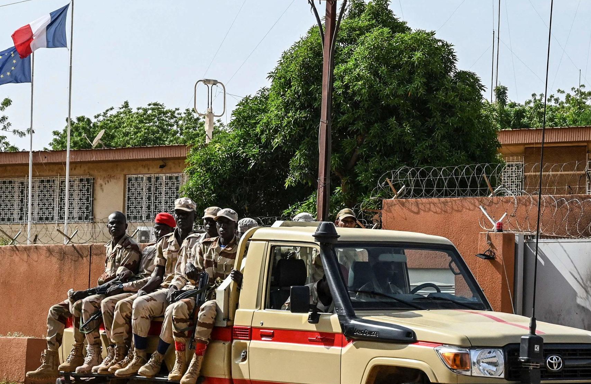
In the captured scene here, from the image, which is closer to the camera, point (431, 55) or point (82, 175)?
point (431, 55)

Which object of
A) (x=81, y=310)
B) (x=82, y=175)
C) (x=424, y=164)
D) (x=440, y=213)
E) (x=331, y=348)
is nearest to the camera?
(x=331, y=348)

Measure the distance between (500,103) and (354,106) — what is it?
24.9 m

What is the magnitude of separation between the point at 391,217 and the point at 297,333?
1111 cm

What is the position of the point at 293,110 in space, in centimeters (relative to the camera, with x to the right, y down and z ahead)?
(-4, -179, 2651)

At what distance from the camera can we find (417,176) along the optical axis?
2255 cm

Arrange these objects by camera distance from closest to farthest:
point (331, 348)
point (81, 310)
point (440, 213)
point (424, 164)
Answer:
point (331, 348) < point (81, 310) < point (440, 213) < point (424, 164)

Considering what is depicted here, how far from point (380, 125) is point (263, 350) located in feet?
51.8

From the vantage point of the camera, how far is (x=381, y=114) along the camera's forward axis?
25.7 meters

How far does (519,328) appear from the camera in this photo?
30.1 ft

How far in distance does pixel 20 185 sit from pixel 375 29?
17.3m

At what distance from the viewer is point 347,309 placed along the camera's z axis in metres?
9.52

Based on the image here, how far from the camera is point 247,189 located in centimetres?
2889

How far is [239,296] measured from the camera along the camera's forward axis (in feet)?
33.9

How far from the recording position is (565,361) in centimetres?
918

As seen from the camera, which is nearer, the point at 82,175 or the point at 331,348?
the point at 331,348

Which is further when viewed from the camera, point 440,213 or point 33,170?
point 33,170

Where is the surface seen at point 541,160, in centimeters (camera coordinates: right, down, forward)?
(145, -18, 711)

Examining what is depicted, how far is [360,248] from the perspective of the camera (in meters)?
10.0

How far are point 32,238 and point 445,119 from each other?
1637 centimetres

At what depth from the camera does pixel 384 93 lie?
82.3 ft

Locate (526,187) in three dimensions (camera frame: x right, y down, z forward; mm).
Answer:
(5610, -99, 29276)

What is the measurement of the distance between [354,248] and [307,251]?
0.40m
